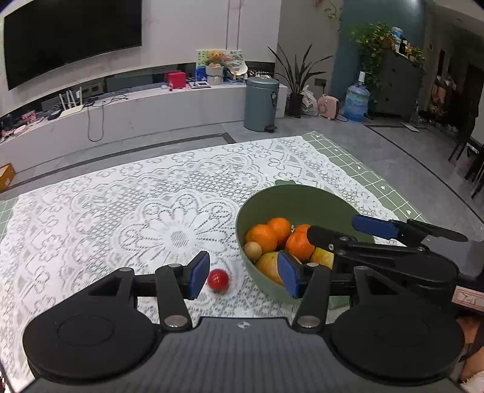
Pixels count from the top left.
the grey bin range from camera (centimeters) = 154.8
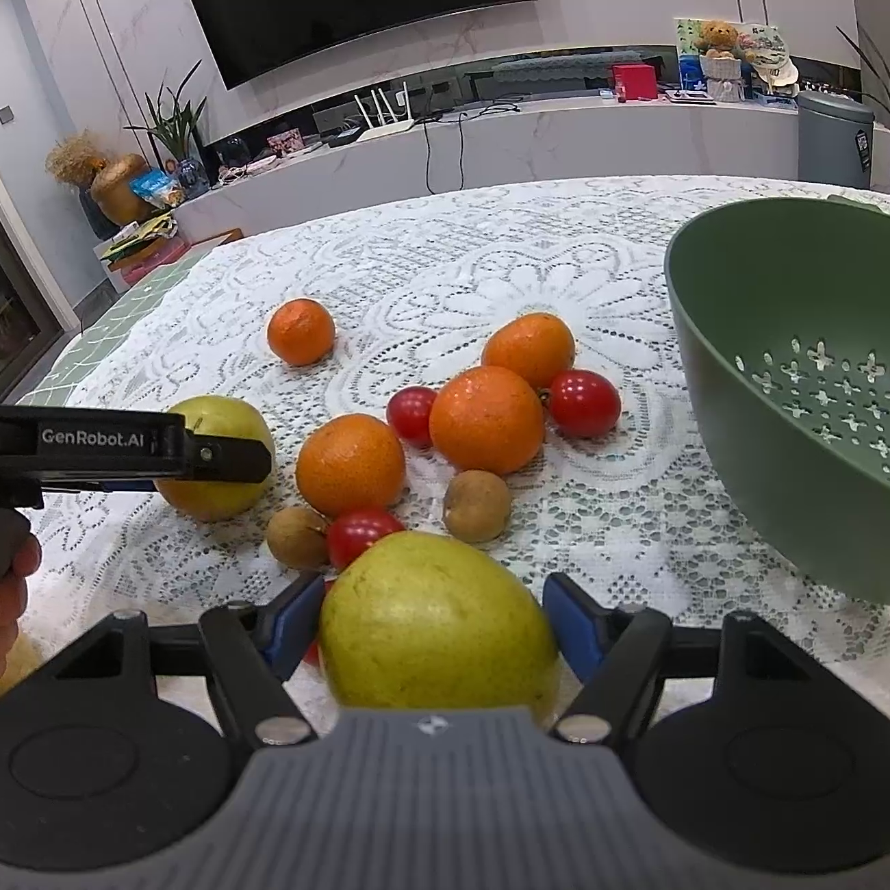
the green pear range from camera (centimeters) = 10.6
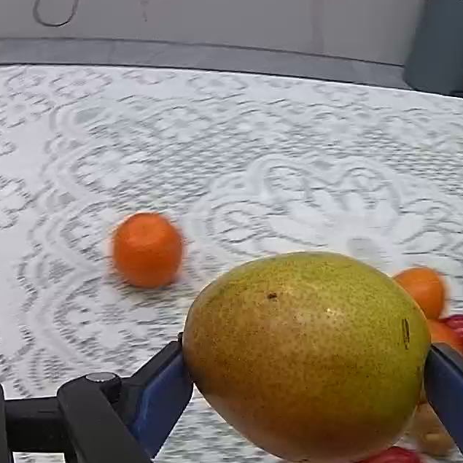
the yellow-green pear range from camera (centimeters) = 11.7
